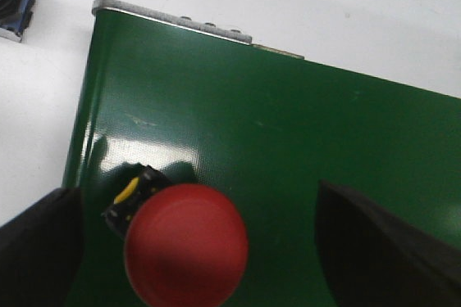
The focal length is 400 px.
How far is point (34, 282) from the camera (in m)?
0.086
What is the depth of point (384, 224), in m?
0.087
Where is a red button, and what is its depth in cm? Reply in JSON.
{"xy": [186, 249], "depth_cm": 12.4}
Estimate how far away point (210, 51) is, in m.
0.204
